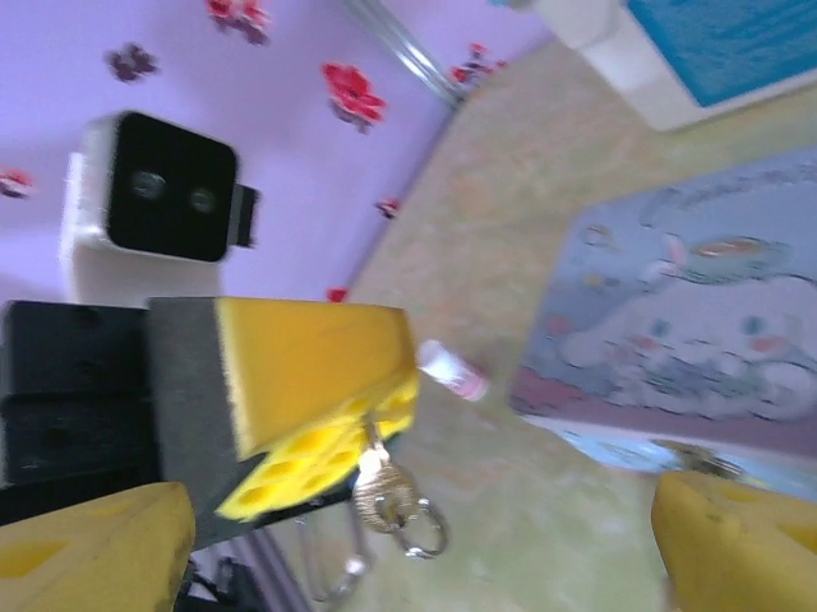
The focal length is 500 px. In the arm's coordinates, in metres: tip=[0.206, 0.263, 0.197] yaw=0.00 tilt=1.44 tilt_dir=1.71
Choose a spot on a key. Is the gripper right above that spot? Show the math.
Key: at (379, 487)
Going straight down, the gripper lands: below the image
Offset right in the image: about -0.013 m
Offset up in the image: about 0.010 m
Image right, in the arm's axes = (cos(yaw), sin(yaw)) = (cos(0.00), sin(0.00)) = (1.000, 0.000)
Image up, in the arm's axes = (-sin(yaw), cos(yaw)) = (0.000, 1.000)
Move = offset right * image right + offset up * image up = -0.013 * (1.000, 0.000) + 0.010 * (0.000, 1.000) = (-0.013, 0.010) m
Target = tip + move = (0.206, 0.263) + (-0.013, 0.010) = (0.193, 0.273) m
Length of the move = sqrt((-0.013)^2 + 0.010^2) = 0.016 m
Lined up (within 0.02 m)? 0.016 < 0.02, so yes
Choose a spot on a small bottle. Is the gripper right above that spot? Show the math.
Small bottle: at (453, 370)
Going straight down, the gripper lands: below the image
Offset right in the image: about -0.105 m
Offset up in the image: about 0.217 m
Image right, in the arm's axes = (cos(yaw), sin(yaw)) = (cos(0.00), sin(0.00)) = (1.000, 0.000)
Image up, in the arm's axes = (-sin(yaw), cos(yaw)) = (0.000, 1.000)
Move = offset right * image right + offset up * image up = -0.105 * (1.000, 0.000) + 0.217 * (0.000, 1.000) = (-0.105, 0.217) m
Target = tip + move = (0.206, 0.263) + (-0.105, 0.217) = (0.101, 0.480) m
Length of the move = sqrt((-0.105)^2 + 0.217^2) = 0.241 m
Lined up (within 0.02 m)? 0.241 >= 0.02, so no
